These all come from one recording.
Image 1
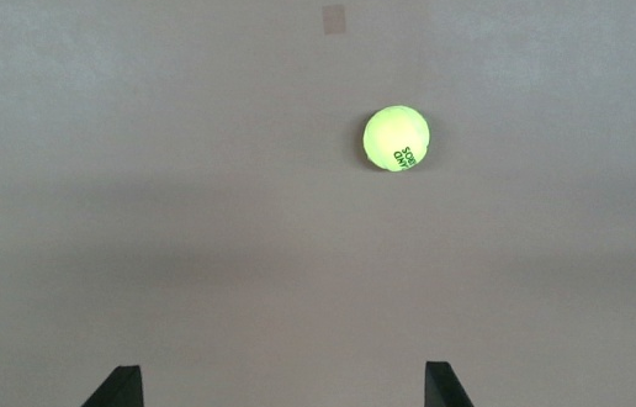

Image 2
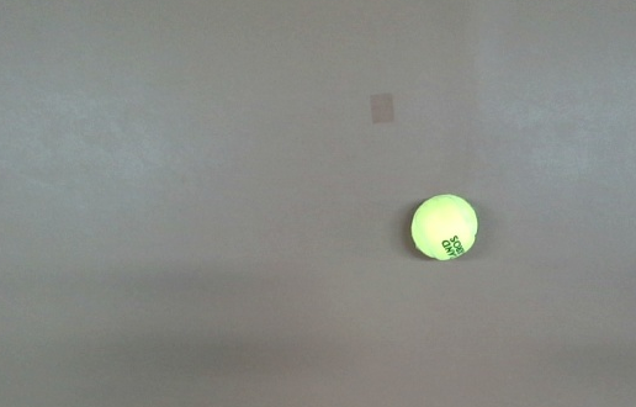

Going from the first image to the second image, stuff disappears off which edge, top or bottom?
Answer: bottom
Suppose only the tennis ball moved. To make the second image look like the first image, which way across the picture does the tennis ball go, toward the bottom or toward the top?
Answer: toward the top
